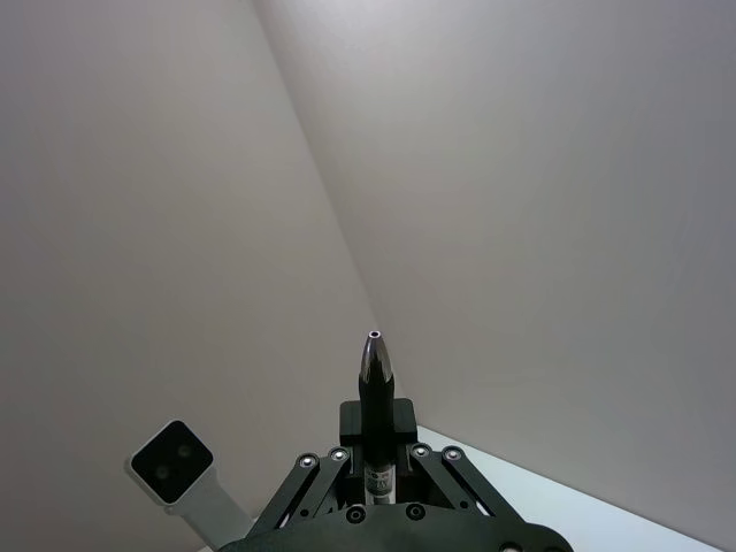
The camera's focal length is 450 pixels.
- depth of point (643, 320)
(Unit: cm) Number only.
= 41
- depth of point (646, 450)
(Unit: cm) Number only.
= 47
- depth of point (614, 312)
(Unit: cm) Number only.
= 44
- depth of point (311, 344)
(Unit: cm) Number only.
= 89
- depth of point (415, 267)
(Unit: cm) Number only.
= 74
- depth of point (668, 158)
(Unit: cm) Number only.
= 34
